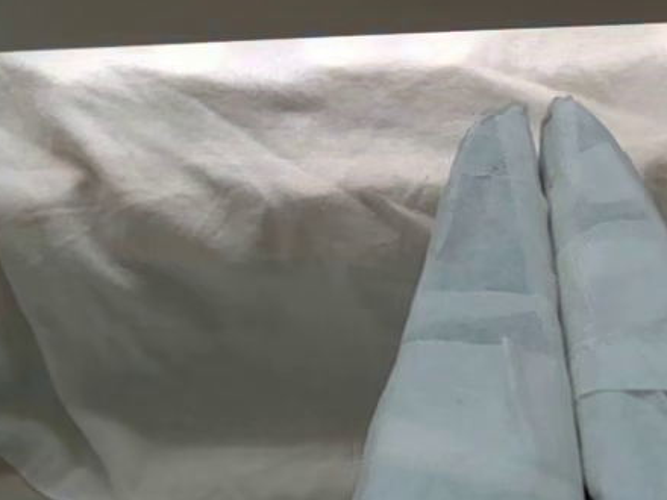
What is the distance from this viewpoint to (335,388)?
0.737 meters

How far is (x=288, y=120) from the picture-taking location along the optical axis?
0.711 m

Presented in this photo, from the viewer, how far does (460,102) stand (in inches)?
27.02

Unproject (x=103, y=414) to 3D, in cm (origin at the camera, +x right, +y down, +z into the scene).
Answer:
(-16.5, 11.9, 76.1)

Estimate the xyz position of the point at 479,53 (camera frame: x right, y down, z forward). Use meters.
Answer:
(0.106, -0.141, 0.697)

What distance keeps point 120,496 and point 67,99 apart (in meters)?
0.289

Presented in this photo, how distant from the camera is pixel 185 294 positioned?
2.379 ft

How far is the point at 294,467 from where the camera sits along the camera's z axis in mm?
740

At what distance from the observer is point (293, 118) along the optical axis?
2.329 ft

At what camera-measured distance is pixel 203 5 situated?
0.427 meters

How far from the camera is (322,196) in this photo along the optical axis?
0.686 m

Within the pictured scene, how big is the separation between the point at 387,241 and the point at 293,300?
0.272 ft

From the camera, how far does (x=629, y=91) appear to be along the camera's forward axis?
670 mm

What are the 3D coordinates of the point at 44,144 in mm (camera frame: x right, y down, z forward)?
(-204, -77, 736)

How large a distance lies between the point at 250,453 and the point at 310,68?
285 mm

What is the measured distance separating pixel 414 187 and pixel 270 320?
0.474 ft
